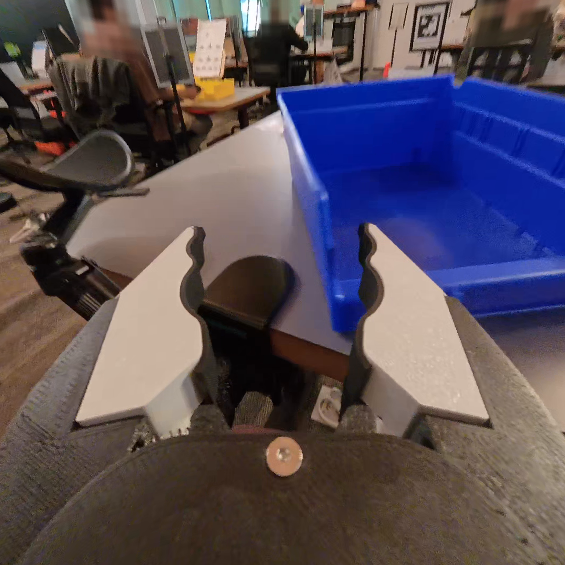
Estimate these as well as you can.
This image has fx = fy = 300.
Where along the depth axis is the chair armrest located at [247, 290], counting from the camera? Roughly is fine. 23 centimeters
what is distance of the blue bin located at [465, 194] to the camera
Roughly is fine. 31 centimeters
Measure the straight-line distance from the chair armrest located at [247, 290] to the blue bin located at [465, 194]. Roughly is fine. 26 centimeters
Estimate the distance between the camera and the grey table located at [220, 194]. Roughly is fine. 36 centimeters
Need the closer of point [417, 43] and point [471, 251] to the camera. Point [471, 251]
Range to point [50, 5]? Roughly is fine. 409 centimeters
